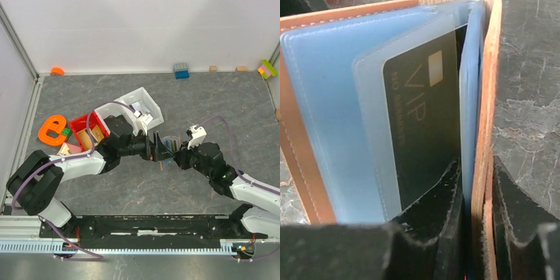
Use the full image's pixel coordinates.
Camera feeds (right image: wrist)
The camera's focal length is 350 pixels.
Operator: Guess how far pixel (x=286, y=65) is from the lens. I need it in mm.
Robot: 121 millimetres.
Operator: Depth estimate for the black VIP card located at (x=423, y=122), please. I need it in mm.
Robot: 125 millimetres.
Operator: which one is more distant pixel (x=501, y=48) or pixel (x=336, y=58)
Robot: Pixel (x=501, y=48).
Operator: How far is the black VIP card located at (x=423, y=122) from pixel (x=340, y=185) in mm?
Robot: 43 millimetres.
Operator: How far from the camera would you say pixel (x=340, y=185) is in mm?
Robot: 142 millimetres.
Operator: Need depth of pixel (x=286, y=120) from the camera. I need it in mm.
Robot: 131 millimetres.
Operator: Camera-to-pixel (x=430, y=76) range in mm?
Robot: 119 millimetres.
